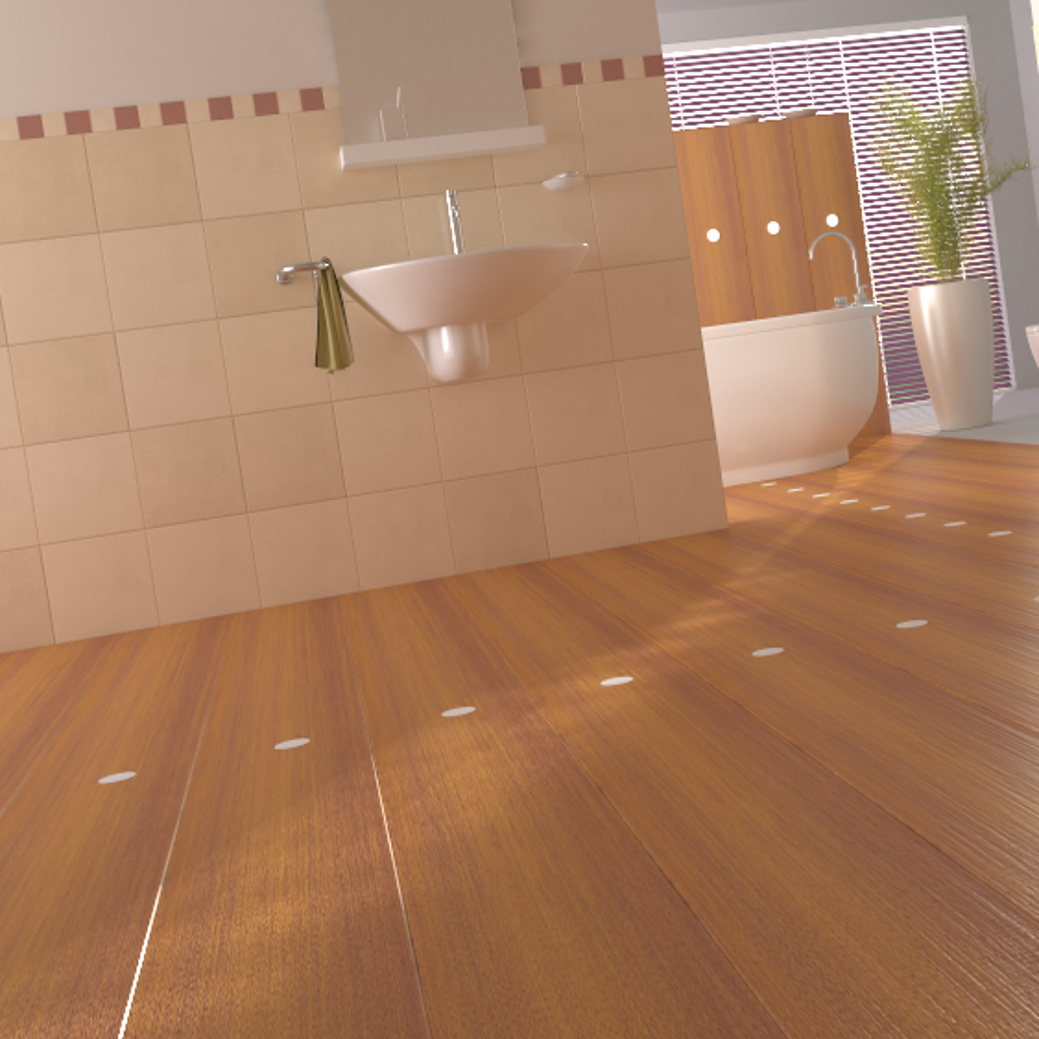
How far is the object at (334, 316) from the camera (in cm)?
435.6
